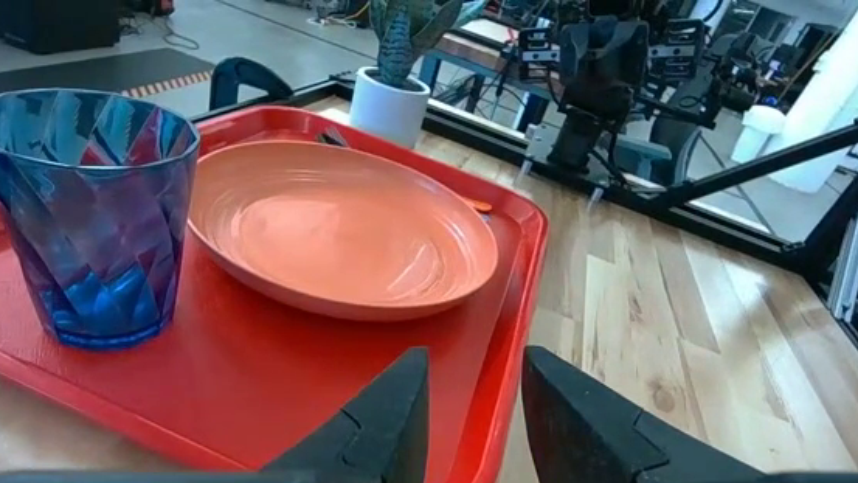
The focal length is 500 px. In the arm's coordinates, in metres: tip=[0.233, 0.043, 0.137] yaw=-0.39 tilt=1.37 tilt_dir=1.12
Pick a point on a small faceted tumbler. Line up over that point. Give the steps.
Small faceted tumbler: at (86, 154)
Spot straight below the gripper: below the image
Error right in the image ≈ -0.185 m
Error up in the image ≈ 0.174 m
Image right, in the arm's axes = (cos(yaw), sin(yaw)) = (cos(-0.39), sin(-0.39)) = (0.925, -0.380)
Image up, in the arm's axes = (-sin(yaw), cos(yaw)) = (0.380, 0.925)
Move = error right × image right + error up × image up = -0.185 × (0.925, -0.380) + 0.174 × (0.380, 0.925) = (-0.105, 0.231) m
Target = tip + move = (0.233, 0.043) + (-0.105, 0.231) = (0.128, 0.274) m
Length of the move = √((-0.105)² + 0.231²) = 0.254 m
Lined up before the move (within 0.02 m)? 0.254 ≥ 0.02, so no
